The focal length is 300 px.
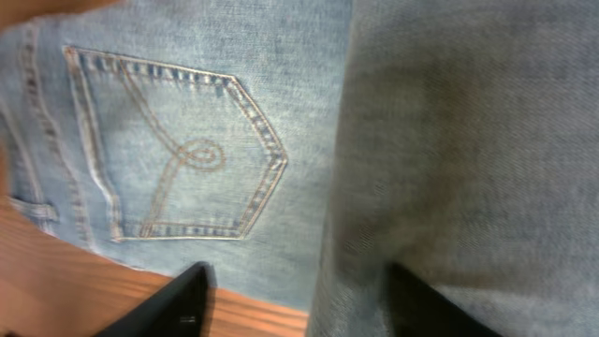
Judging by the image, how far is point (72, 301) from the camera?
0.33 metres

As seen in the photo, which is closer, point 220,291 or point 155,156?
point 155,156

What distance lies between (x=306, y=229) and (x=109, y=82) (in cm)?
15.9

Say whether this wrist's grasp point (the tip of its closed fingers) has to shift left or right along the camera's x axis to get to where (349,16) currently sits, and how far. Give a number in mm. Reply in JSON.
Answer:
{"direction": "right", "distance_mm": 27}

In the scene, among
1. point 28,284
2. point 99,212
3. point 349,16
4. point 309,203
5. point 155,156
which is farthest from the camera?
point 28,284

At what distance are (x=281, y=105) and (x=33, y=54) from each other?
0.17 metres

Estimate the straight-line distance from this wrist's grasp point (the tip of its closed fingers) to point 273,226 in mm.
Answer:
106

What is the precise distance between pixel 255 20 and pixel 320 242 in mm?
135

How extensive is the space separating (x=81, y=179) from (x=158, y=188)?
6.7 cm

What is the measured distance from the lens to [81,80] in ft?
0.65

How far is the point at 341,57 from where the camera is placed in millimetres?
162

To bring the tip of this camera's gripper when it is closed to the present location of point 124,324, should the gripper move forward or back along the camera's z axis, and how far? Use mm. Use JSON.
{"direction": "back", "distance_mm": 37}

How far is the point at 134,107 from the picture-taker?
0.655ft

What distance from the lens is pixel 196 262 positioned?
0.23 meters

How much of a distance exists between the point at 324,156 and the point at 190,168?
93 mm

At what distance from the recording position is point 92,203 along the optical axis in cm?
23.9

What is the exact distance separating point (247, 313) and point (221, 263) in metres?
0.06

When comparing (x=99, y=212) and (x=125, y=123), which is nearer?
(x=125, y=123)

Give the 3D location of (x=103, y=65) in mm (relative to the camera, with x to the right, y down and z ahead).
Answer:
(-123, -64, 192)

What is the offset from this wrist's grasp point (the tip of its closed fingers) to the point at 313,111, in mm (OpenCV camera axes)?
(10, -67, 83)

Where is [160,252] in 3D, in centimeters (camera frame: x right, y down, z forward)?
(-10.5, 6.6, 23.4)

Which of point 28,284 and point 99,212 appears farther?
point 28,284

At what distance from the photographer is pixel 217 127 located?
193mm

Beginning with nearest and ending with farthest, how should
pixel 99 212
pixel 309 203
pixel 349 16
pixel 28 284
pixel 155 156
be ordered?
pixel 349 16, pixel 309 203, pixel 155 156, pixel 99 212, pixel 28 284

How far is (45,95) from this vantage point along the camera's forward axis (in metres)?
0.21

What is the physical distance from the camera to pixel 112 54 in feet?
0.62

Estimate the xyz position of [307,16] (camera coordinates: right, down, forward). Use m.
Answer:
(0.006, -0.079, 0.159)
